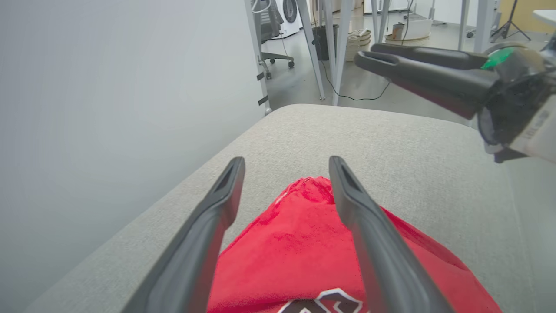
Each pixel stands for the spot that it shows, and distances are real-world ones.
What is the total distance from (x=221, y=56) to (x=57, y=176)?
0.482 metres

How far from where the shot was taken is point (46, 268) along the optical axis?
42.6cm

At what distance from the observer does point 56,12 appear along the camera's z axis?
0.338 m

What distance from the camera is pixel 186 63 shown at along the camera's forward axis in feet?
1.806

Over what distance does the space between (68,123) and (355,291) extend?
552 millimetres

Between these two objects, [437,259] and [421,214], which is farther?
[421,214]

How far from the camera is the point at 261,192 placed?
1.078ft

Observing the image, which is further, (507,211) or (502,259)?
(507,211)

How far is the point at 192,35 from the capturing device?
0.540 m

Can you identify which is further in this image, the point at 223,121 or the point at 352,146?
the point at 223,121

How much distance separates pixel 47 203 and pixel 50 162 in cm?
8.8

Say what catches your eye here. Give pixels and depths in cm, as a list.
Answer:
- garment (304,243): 22.5 cm

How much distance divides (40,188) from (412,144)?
722 mm

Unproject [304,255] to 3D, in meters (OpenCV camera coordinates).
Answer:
(0.028, 0.108, 0.213)

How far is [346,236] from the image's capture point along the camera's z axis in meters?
0.223

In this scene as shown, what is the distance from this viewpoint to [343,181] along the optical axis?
0.286 feet

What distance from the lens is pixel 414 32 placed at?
7.329 feet

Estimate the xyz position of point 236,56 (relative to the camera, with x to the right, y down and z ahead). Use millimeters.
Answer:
(-128, -294, 672)
